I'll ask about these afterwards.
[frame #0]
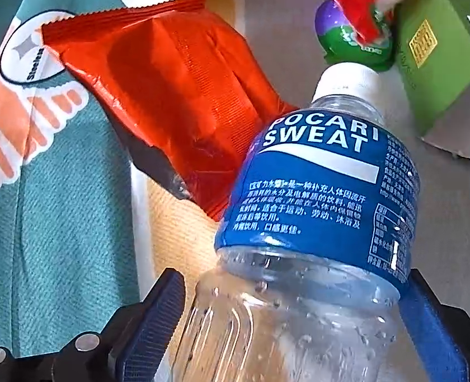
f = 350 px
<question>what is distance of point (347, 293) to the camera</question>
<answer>8.8 centimeters</answer>
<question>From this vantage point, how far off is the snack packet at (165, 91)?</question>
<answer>12.9 centimeters</answer>
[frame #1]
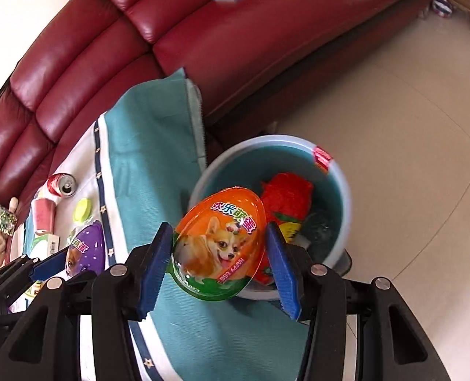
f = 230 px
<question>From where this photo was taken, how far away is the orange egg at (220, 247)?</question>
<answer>11.0 centimeters</answer>
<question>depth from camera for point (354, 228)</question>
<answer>60.8 centimeters</answer>
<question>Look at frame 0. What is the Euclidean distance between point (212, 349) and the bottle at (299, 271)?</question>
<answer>3.6 centimeters</answer>
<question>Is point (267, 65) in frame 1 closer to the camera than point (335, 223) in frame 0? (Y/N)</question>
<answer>N</answer>
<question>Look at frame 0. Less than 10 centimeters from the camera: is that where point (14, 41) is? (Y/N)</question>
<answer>N</answer>
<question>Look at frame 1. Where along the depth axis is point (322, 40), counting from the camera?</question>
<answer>51.4 centimeters</answer>
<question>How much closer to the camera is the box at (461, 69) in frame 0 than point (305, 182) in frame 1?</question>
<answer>26.0 centimeters</answer>
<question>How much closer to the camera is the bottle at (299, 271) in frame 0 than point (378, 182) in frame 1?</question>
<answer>52.7 centimeters</answer>
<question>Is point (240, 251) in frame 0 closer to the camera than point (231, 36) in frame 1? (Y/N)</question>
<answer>Y</answer>
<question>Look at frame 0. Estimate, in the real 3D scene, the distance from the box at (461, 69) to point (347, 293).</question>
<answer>11.8 centimeters</answer>
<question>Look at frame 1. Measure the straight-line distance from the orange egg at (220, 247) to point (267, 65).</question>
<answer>54.1 centimeters</answer>
